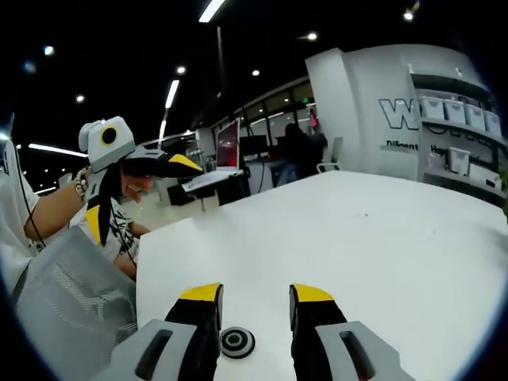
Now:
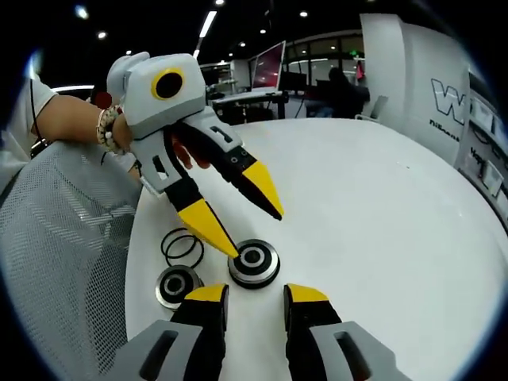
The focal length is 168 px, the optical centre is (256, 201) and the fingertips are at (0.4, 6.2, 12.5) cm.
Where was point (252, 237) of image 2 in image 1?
[232, 325]
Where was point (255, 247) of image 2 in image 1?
[235, 332]
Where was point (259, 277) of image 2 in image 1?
[241, 351]
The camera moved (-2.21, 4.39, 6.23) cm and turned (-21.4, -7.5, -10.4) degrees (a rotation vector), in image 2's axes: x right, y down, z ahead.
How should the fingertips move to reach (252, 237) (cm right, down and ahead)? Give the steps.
Same point in image 1: (232, 325)
Lens distortion: too large to triangulate
Depth ≈ 16.8 cm
Right of the camera = (x − centre x) × depth / focal length = (252 − 256) × 16.8 / 168 = -0.4 cm
Down from the camera = (y − centre y) × depth / focal length = (237 − 201) × 16.8 / 168 = 3.6 cm
From the fingertips = (right, down, depth) − fingertips = (-0.4, 3.6, 16.8) − (0.4, 6.2, 12.5) = (-0.8, -2.6, 4.3) cm
Would the fingertips close on that exact spot? no
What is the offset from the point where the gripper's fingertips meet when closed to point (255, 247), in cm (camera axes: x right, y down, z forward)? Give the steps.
Same point in image 1: (235, 332)
Lens distortion: too large to triangulate
Depth ≈ 13.6 cm
Right of the camera = (x − centre x) × depth / focal length = (255 − 256) × 13.6 / 168 = -0.1 cm
Down from the camera = (y − centre y) × depth / focal length = (247 − 201) × 13.6 / 168 = 3.7 cm
From the fingertips = (right, down, depth) − fingertips = (-0.1, 3.7, 13.6) − (0.4, 6.2, 12.5) = (-0.5, -2.5, 1.1) cm
Would the fingertips close on that exact spot? no
